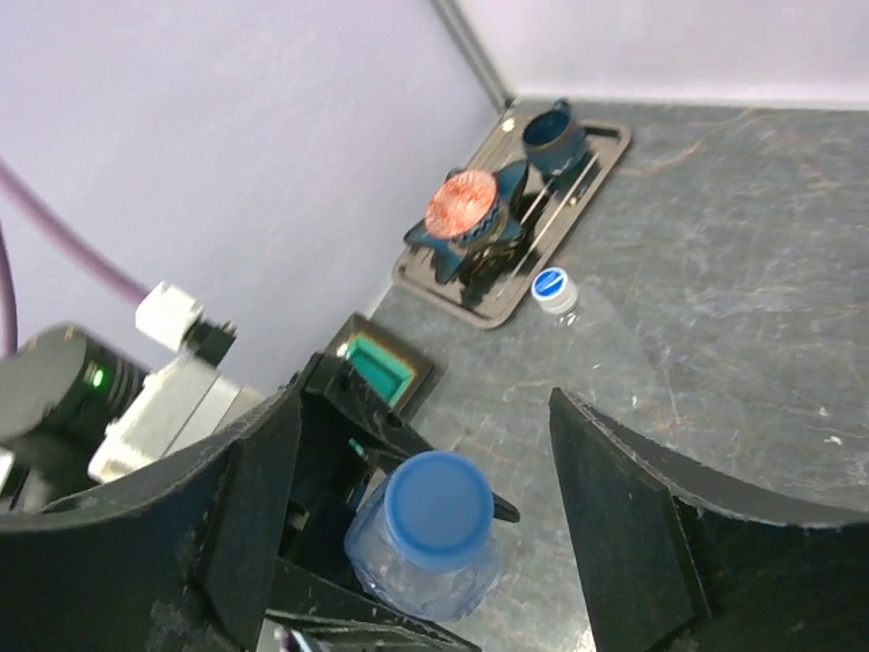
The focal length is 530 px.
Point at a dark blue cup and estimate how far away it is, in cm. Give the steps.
Location: (553, 136)
Edge pixels: (539, 116), (571, 169)
Span in pixels = √((571 − 539)² + (169 − 116)²) = 62 px
Actual span ≈ 8.9 cm
Depth = focal length × actual span / span in pixels = 530 × 8.9 / 62 = 76.1 cm
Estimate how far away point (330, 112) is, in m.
0.77
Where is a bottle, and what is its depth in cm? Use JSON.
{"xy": [421, 546], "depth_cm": 14.4}
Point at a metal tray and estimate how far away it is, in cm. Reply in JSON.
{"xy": [568, 200], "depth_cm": 73.3}
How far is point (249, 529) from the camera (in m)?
0.11
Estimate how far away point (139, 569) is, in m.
0.07
